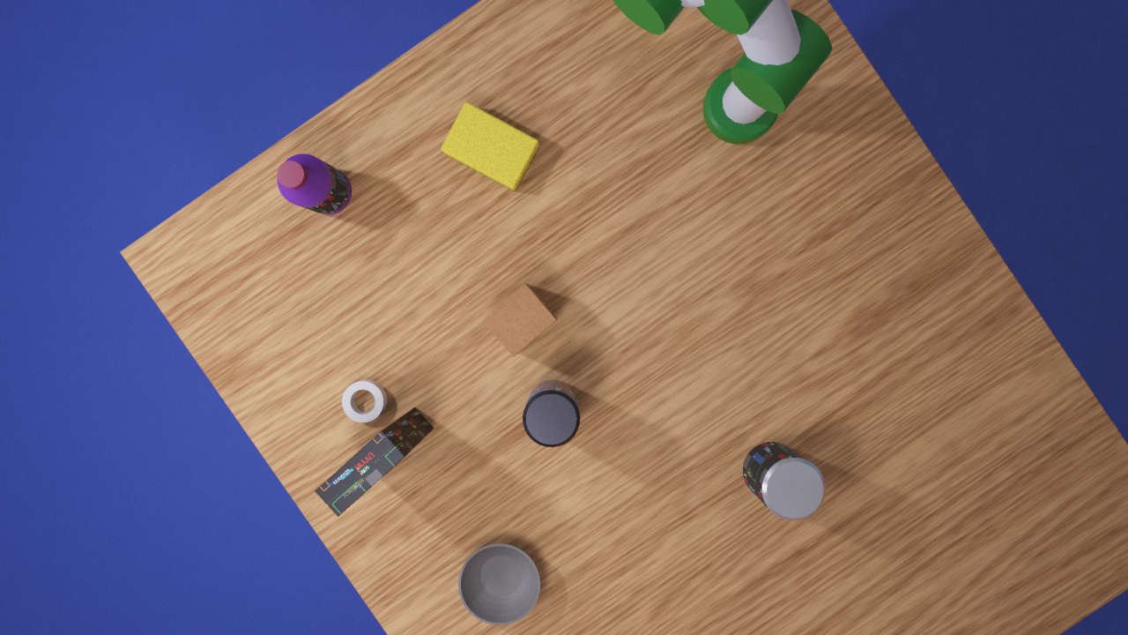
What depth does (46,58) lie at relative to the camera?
1.782m

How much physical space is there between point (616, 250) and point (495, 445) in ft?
0.978

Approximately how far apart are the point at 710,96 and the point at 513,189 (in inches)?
10.66

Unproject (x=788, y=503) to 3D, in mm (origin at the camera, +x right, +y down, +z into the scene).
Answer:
(260, 215, 909)

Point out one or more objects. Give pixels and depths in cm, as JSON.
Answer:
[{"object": "can", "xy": [552, 414], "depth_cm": 89.5}, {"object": "sponge", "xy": [490, 146], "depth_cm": 97.6}]

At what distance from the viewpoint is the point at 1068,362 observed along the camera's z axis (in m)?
1.014

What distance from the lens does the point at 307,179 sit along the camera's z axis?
0.886 metres

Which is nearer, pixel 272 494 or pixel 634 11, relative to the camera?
pixel 634 11

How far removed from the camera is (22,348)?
179.8 centimetres

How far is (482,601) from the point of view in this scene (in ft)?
3.317

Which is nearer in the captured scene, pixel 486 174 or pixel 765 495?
pixel 765 495

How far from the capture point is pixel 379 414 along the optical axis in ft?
3.299

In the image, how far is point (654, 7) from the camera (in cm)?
70.9

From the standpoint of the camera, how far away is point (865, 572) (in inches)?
40.22

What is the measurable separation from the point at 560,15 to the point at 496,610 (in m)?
0.768

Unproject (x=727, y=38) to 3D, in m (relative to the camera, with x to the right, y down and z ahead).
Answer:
(0.210, -0.358, 1.006)

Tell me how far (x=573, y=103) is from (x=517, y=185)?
129 millimetres

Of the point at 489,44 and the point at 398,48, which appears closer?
the point at 489,44
